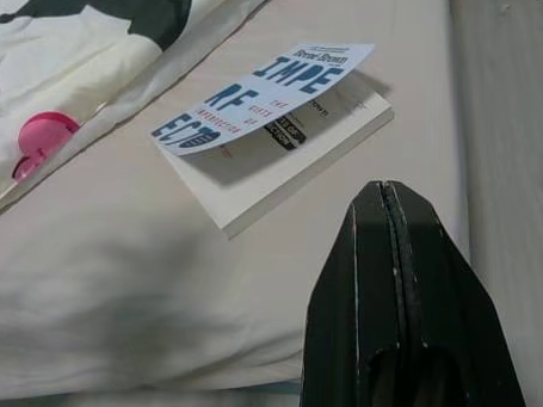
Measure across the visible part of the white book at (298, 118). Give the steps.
Physical span ~ 20.0 cm
Edge pixels: (195, 195), (357, 75)
Apparent span = sqrt((357 - 195)**2 + (195 - 75)**2) = 202 px
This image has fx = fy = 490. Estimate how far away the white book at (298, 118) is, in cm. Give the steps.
Depth = focal length * physical span / apparent span = 490 * 20.0 / 202 = 48.5 cm
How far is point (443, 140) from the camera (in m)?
0.479
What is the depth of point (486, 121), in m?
0.966
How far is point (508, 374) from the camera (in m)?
0.067
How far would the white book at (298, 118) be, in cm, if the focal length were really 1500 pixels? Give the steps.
Depth = focal length * physical span / apparent span = 1500 * 20.0 / 202 = 148.5 cm
